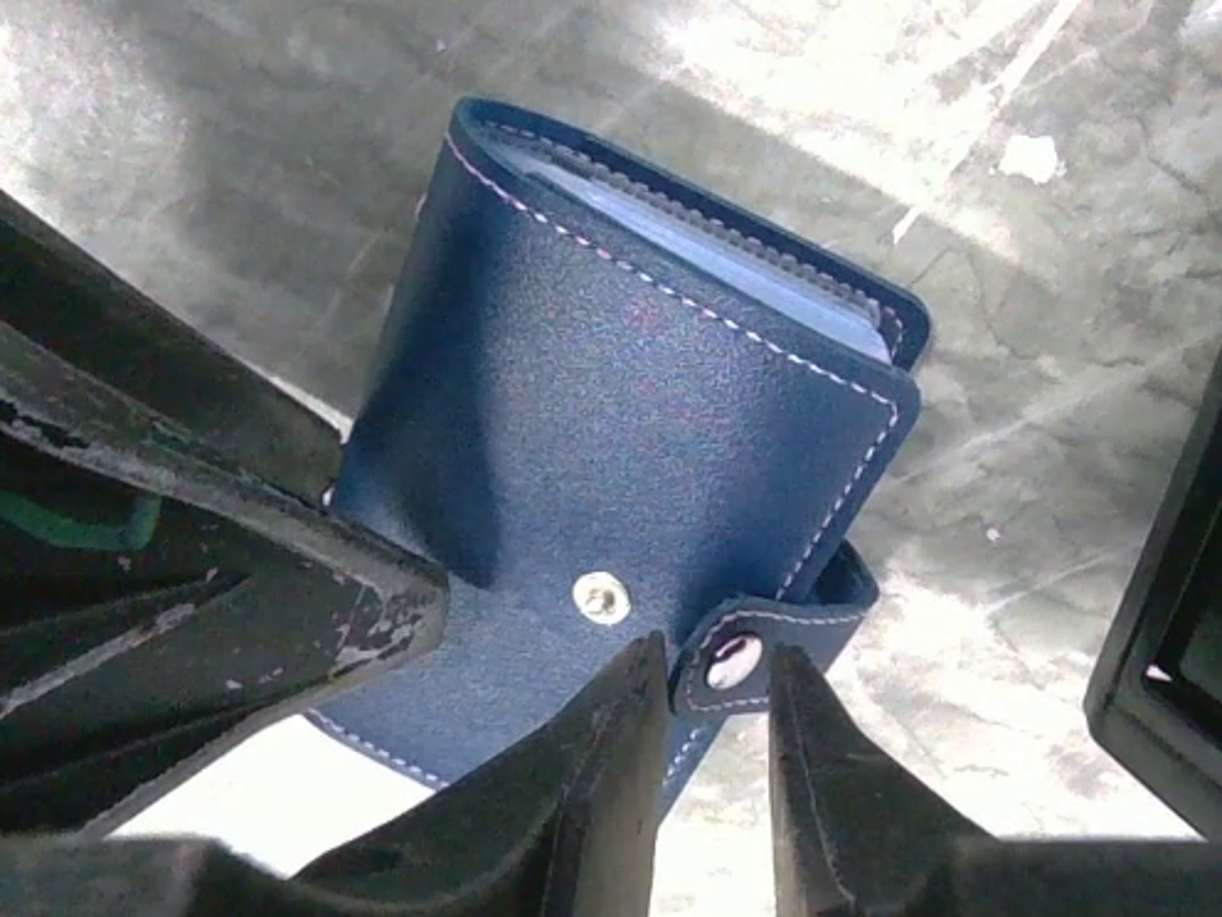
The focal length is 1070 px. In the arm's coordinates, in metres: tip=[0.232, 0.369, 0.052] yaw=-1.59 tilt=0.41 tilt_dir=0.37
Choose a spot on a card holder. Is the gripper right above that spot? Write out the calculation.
Card holder: at (636, 420)
Where the gripper would land: (715, 652)
Gap right in the picture ~ -0.011 m
Gap up in the picture ~ 0.033 m
Picture right, in the arm's axes = (cos(yaw), sin(yaw)) = (cos(-1.59), sin(-1.59)) = (-0.019, -1.000)
Picture up, in the arm's axes = (-sin(yaw), cos(yaw)) = (1.000, -0.019)
Move = gap right * picture right + gap up * picture up = -0.011 * (-0.019, -1.000) + 0.033 * (1.000, -0.019) = (0.033, 0.010) m
New position = tip + move = (0.232, 0.369) + (0.033, 0.010) = (0.265, 0.379) m
Length of the move = sqrt(0.033**2 + 0.010**2) = 0.034 m
Lined up (within 0.02 m)? 0.034 >= 0.02, so no
